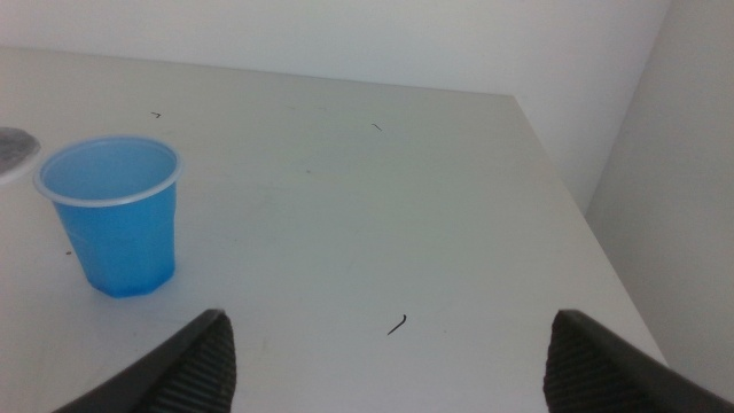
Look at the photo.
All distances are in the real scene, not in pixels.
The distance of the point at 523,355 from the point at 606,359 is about 215 mm.
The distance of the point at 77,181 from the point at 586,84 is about 563 mm.
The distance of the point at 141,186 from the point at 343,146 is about 214 mm.
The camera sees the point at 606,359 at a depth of 93 mm.
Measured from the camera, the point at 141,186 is 307 mm away.
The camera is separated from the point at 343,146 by 482 mm.
